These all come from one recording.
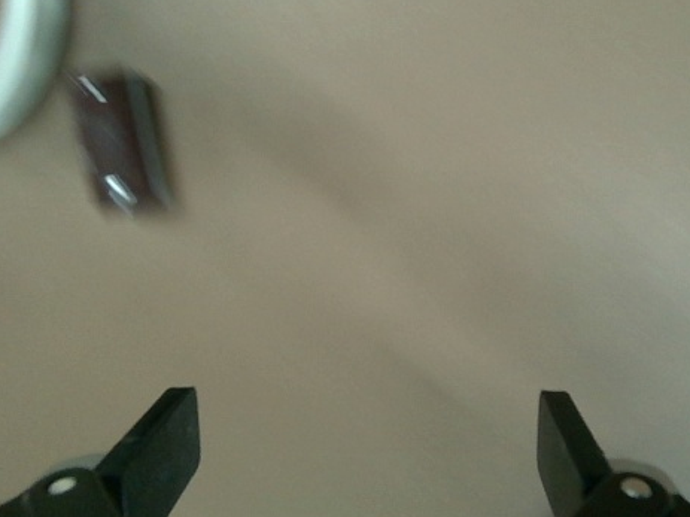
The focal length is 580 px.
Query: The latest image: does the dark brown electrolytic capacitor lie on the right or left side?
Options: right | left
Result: left
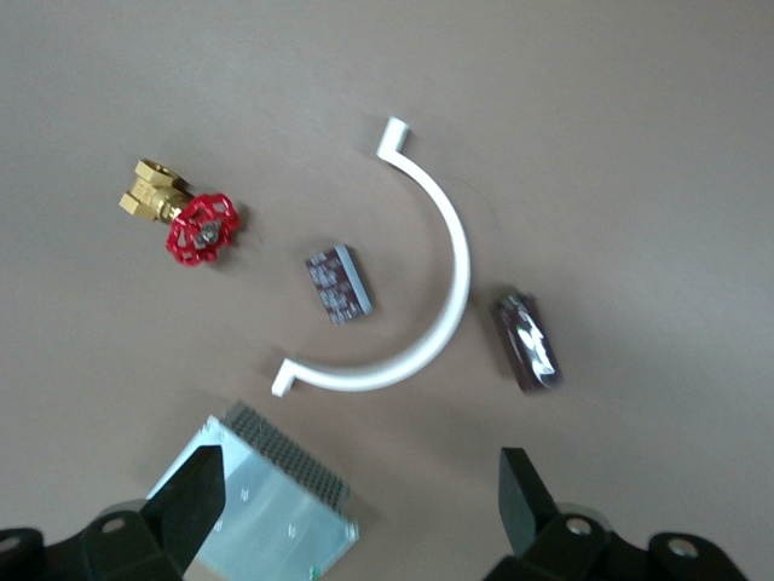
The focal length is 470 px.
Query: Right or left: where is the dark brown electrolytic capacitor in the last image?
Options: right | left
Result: right
